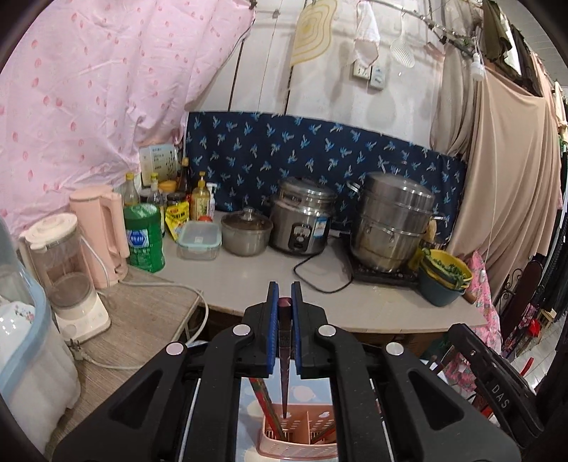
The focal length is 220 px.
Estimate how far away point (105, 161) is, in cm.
47.6
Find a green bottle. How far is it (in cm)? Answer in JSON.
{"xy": [144, 236], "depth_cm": 50.3}
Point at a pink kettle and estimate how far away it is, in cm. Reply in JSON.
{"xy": [101, 235], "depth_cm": 37.4}
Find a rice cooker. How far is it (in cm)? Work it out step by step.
Position in the image: (303, 217)
Opposite edges: (271, 211), (330, 224)
Size in pixels = √((330 − 271)² + (224 − 211)²) = 60 px
Actual size ≈ 22.3 cm
Depth = focal length × actual size ÷ size in pixels = 220 × 22.3 ÷ 60 = 81.8 cm
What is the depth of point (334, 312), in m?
0.564
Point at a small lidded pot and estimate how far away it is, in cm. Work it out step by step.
Position in the image: (247, 231)
Opposite edges: (221, 234), (271, 230)
Size in pixels = √((271 − 221)² + (234 − 230)²) = 50 px
Actual size ≈ 17.6 cm
Depth = focal length × actual size ÷ size in pixels = 220 × 17.6 ÷ 50 = 77.4 cm
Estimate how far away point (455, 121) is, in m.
0.767
